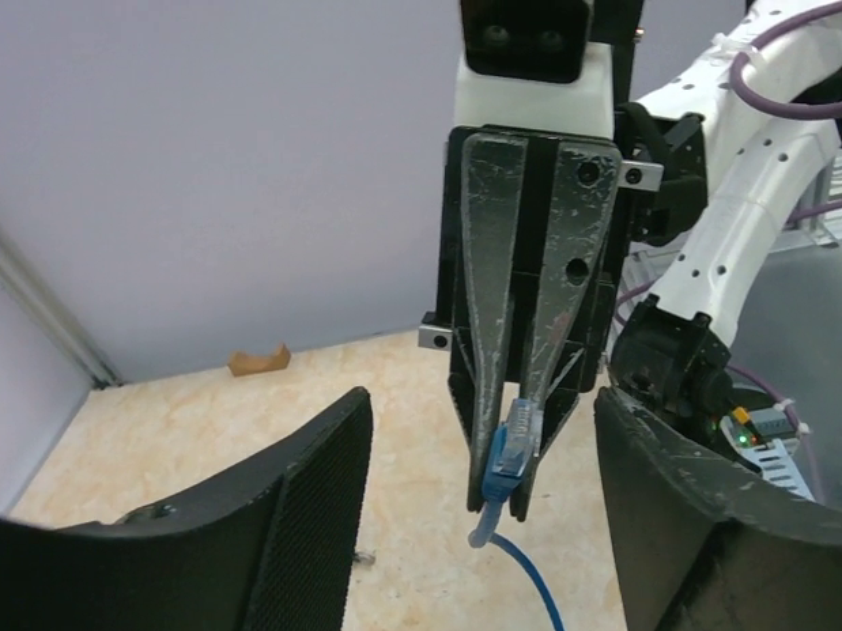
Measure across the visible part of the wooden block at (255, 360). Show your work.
True size ~ 8.6 cm
Edges: (227, 365), (290, 356)
Size in pixels = sqrt((290 - 227)**2 + (365 - 356)**2) = 64 px
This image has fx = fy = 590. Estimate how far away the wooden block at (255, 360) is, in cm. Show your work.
Depth = focal length * true size / size in pixels = 590 * 8.6 / 64 = 79.3 cm
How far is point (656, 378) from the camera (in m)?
0.454
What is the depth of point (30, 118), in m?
0.644
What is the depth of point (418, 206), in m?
0.728
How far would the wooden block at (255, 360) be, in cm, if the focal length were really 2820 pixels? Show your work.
Depth = focal length * true size / size in pixels = 2820 * 8.6 / 64 = 378.9 cm
